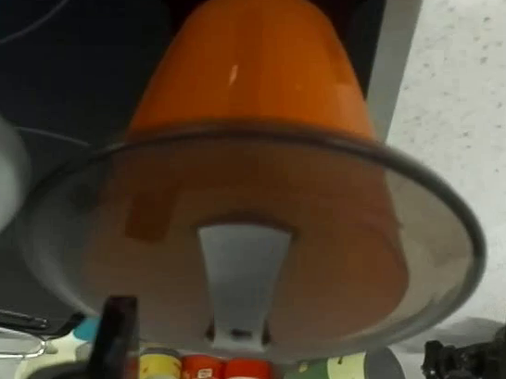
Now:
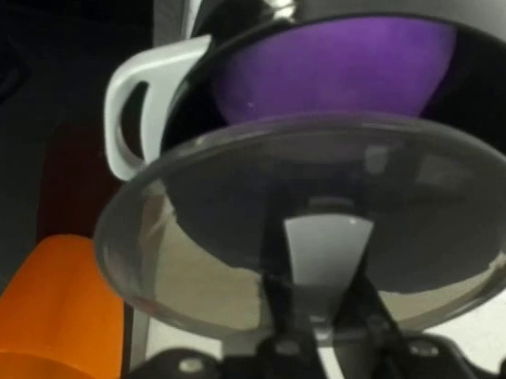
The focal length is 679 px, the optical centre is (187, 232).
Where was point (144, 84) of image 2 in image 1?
out of view
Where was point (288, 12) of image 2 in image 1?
out of view
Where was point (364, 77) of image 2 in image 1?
out of view
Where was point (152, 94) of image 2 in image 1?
out of view
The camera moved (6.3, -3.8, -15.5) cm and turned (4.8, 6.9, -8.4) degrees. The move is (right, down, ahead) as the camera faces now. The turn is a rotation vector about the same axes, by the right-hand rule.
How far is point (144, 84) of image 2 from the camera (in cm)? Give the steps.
In image 1: out of view, so can't triangulate
Estimated depth ≈ 19.7 cm
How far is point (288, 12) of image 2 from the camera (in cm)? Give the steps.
In image 1: out of view, so can't triangulate
Estimated depth ≈ 16.2 cm
